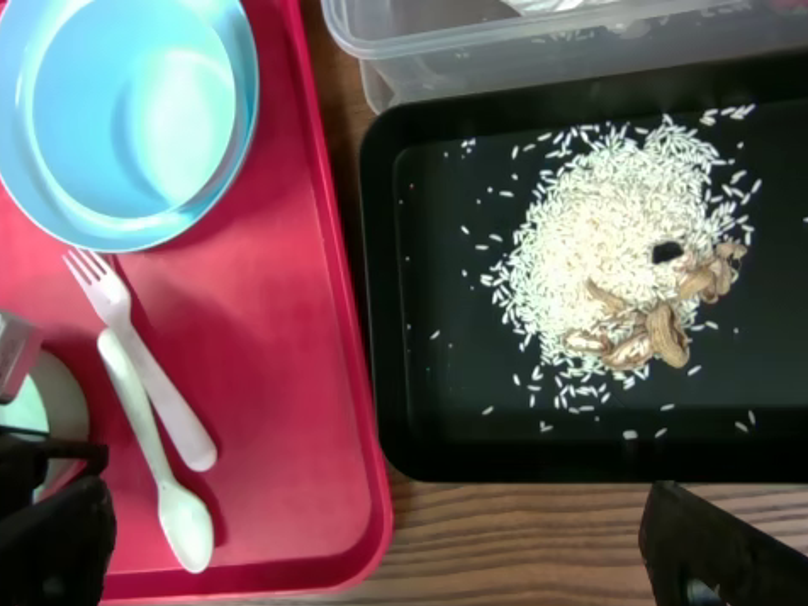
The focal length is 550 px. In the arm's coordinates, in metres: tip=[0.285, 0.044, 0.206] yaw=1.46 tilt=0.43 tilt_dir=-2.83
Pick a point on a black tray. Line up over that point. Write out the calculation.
Black tray: pixel (433, 342)
Going straight down, the gripper lands at: (450, 355)
Offset right in the picture: about -0.009 m
Offset up in the picture: about 0.007 m
Picture right, in the arm's axes = (cos(yaw), sin(yaw)) = (cos(1.46), sin(1.46)) = (0.111, 0.994)
Picture up, in the arm's axes = (-sin(yaw), cos(yaw)) = (-0.994, 0.111)
Move = offset right * picture right + offset up * picture up = -0.009 * (0.111, 0.994) + 0.007 * (-0.994, 0.111) = (-0.008, -0.008) m
Target = tip + move = (0.285, 0.044) + (-0.008, -0.008) = (0.277, 0.036) m
Length of the move = sqrt((-0.008)^2 + (-0.008)^2) = 0.011 m
Lined up already (within 0.02 m)? 0.011 < 0.02, so yes
